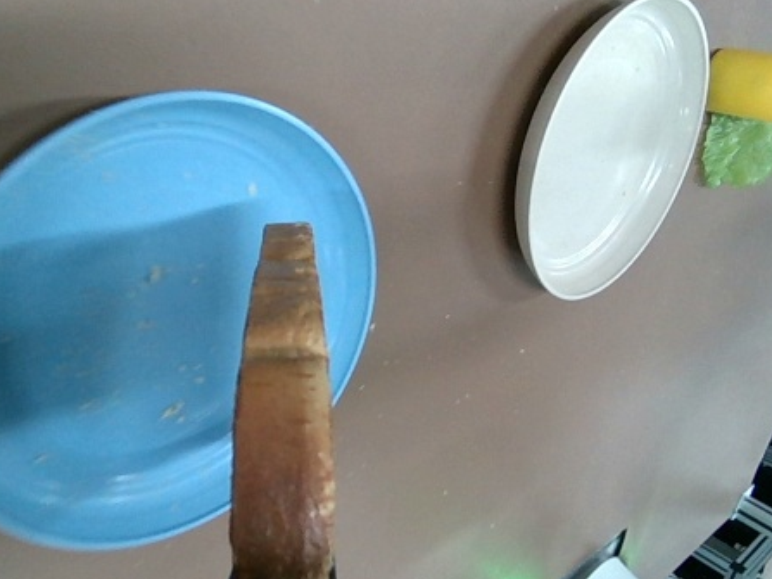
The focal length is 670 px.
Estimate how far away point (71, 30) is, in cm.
22.2
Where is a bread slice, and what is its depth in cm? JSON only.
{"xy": [284, 469], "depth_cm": 11.0}
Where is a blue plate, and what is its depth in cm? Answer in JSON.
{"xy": [82, 367], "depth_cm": 26.1}
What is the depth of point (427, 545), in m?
0.533
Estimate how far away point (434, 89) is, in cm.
33.7
